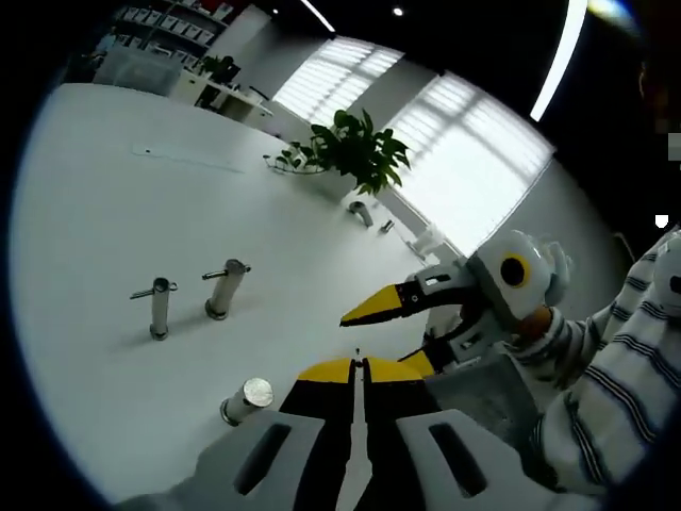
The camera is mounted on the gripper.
The camera sees the surface at (452, 228) at a depth of 228 centimeters.
From the lens, the surface at (294, 102) is about 288 centimeters away.
The surface at (455, 134) sits 208 centimeters from the camera.
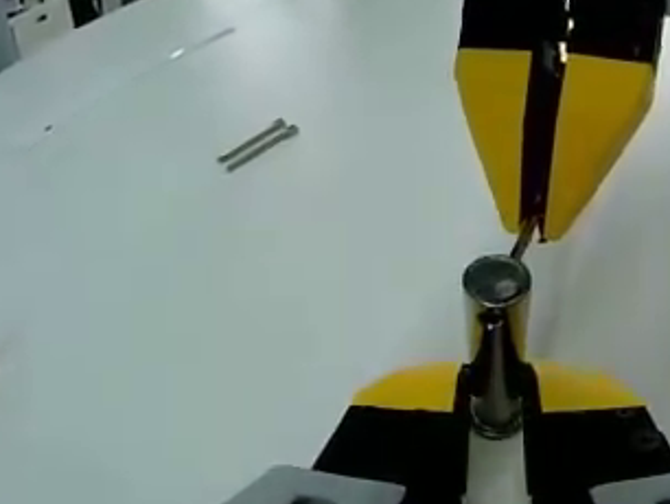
The camera sees the surface at (642, 448) at a depth of 7 centimeters.
From the lens, the surface at (474, 79) is about 10 centimeters away.
The surface at (353, 294) sits 18 centimeters from the camera.
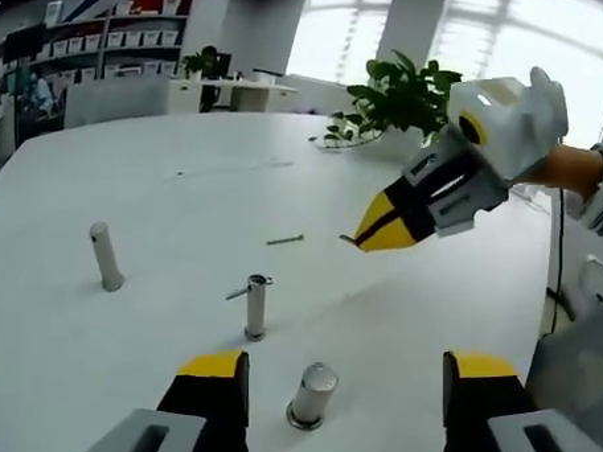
The camera sees the surface at (232, 81) at a depth of 292 centimeters.
From the lens, the surface at (140, 49) is about 332 centimeters away.
The surface at (556, 98) sits 10 centimeters from the camera.
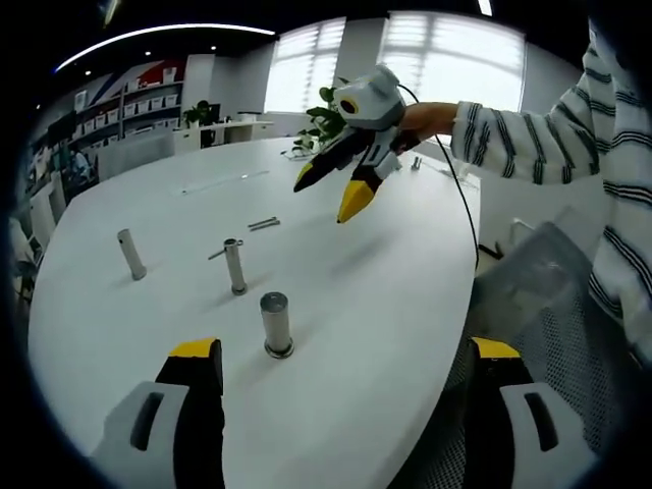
The camera sees the surface at (514, 275) at a depth of 22 centimeters.
From the lens, the surface at (374, 158) is about 22 centimeters away.
The surface at (335, 197) sits 47 centimeters from the camera.
